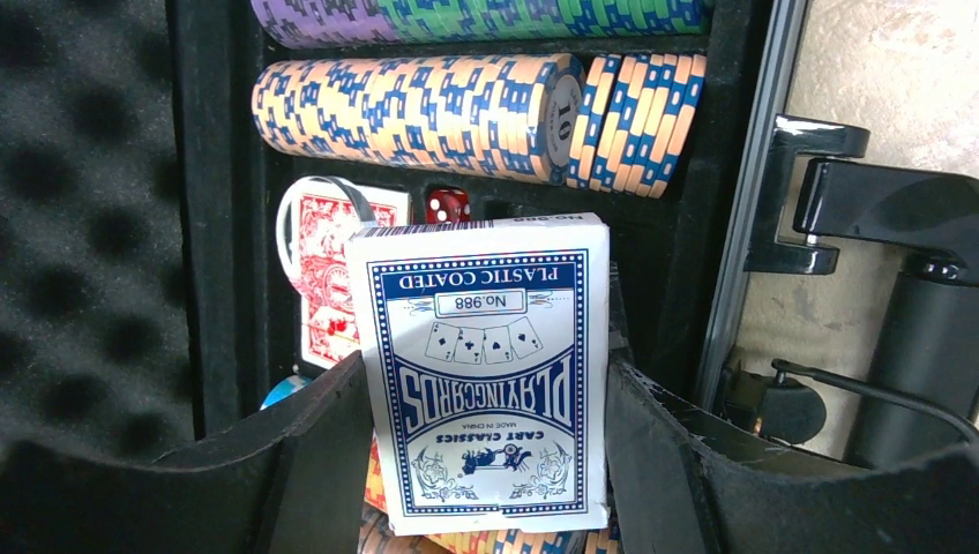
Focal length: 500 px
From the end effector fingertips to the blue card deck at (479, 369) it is 4 cm.
